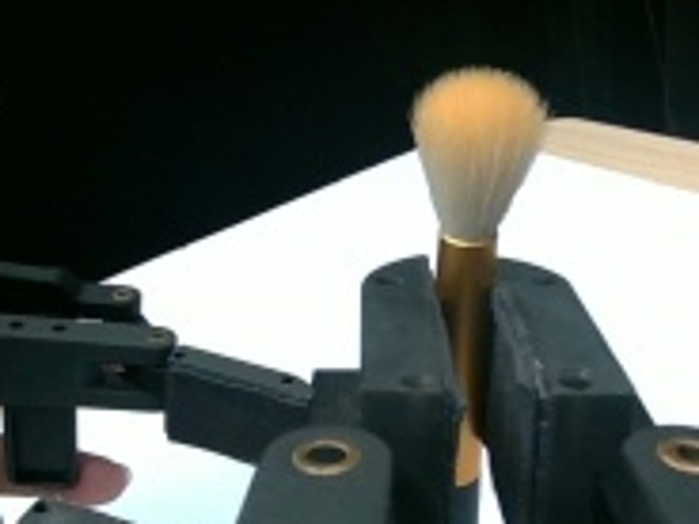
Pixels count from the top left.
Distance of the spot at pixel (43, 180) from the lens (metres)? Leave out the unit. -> 1.157
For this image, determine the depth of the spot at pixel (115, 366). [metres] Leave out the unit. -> 0.208
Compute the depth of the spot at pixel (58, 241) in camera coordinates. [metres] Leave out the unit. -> 1.190
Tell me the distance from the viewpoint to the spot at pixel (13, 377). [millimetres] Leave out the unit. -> 204
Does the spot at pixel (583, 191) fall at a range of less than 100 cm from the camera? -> yes
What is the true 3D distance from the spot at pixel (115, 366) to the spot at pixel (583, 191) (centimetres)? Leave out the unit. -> 37.4
